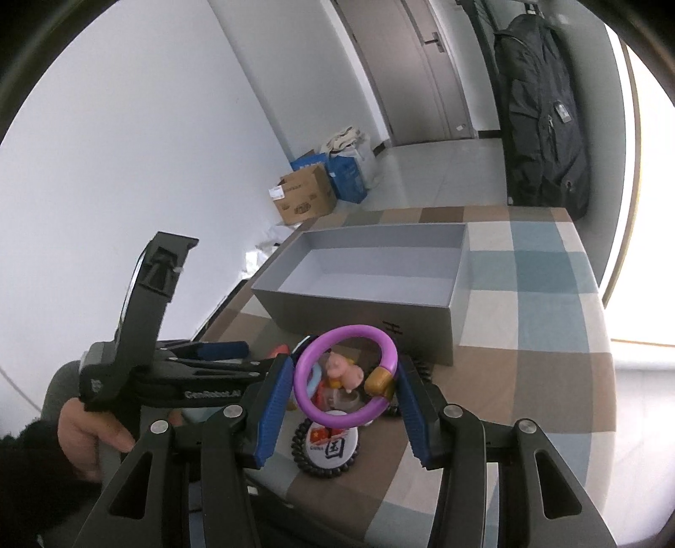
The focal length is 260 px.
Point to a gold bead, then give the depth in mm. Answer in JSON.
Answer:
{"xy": [378, 380], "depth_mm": 106}

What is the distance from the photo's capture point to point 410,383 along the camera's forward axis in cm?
9.2

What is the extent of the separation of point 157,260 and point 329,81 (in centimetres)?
216.1

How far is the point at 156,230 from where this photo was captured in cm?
80.4

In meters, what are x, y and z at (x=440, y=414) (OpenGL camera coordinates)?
(0.031, -0.039, -0.073)

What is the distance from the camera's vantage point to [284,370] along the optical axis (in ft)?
0.333

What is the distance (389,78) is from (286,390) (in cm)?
267.9

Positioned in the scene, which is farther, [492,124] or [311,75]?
[492,124]

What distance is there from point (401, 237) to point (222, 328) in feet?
0.821

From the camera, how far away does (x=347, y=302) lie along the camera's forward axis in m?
0.177

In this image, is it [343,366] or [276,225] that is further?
[276,225]

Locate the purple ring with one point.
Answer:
[346,375]

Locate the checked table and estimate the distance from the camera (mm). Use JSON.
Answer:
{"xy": [527, 304], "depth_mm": 184}

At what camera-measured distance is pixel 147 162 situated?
70.8 cm

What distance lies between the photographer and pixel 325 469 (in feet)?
0.466

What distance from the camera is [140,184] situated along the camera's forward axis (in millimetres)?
706

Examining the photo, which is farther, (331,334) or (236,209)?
(236,209)

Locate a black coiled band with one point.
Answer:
(305,463)

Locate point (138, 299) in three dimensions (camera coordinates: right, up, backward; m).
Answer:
(-0.118, -0.004, -0.115)

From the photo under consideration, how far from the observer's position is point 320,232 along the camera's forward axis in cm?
27.9

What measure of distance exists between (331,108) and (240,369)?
6.703 feet
